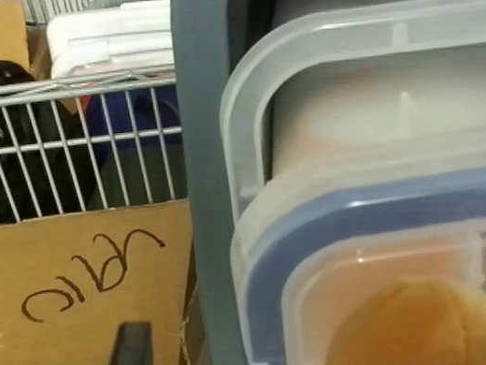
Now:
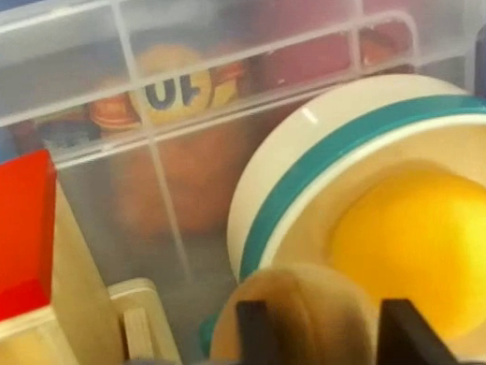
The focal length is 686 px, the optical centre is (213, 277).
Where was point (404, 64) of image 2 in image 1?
out of view
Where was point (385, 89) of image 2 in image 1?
out of view
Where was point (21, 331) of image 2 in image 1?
out of view
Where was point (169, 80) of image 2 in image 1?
out of view
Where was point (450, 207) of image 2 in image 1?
out of view
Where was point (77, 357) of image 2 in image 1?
out of view
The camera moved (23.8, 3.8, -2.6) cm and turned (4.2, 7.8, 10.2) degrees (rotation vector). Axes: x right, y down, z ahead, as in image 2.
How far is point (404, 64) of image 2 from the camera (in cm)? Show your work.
Match in image 1: out of view, so can't triangulate
Estimated depth ≈ 26.3 cm
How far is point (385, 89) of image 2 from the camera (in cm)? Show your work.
Match in image 1: out of view, so can't triangulate
Estimated depth ≈ 23.5 cm
